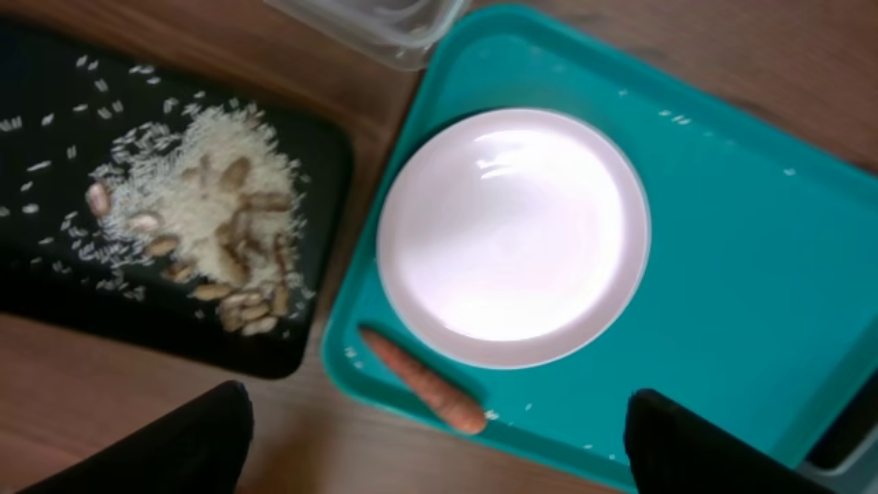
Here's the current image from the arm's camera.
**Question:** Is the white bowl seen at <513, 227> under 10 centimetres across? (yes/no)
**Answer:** No

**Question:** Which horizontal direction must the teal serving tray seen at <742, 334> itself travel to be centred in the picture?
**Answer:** Left

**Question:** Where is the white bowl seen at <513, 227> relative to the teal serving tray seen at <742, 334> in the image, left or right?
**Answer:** Left

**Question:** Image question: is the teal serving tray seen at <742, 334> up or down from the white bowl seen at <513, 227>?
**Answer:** Down

